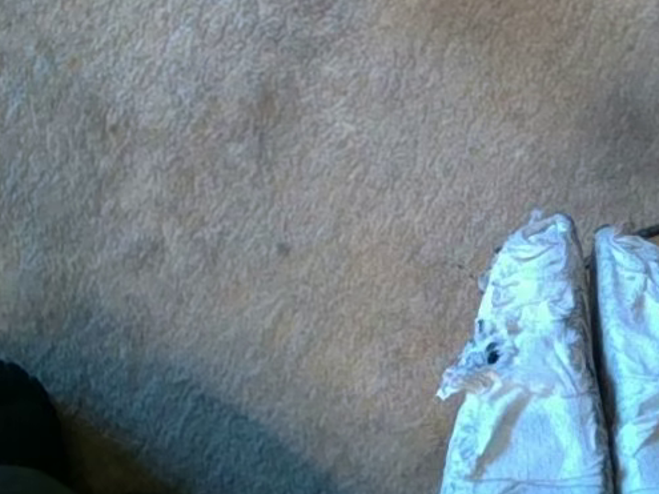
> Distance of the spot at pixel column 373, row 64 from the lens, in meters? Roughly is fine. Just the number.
0.48
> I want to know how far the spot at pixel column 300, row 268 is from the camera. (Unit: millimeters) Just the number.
513
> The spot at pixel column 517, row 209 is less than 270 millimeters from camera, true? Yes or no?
No
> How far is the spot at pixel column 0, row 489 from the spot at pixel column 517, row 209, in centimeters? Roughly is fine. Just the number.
29
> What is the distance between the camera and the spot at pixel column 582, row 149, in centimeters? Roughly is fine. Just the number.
46
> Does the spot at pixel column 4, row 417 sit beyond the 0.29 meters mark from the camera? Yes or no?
Yes
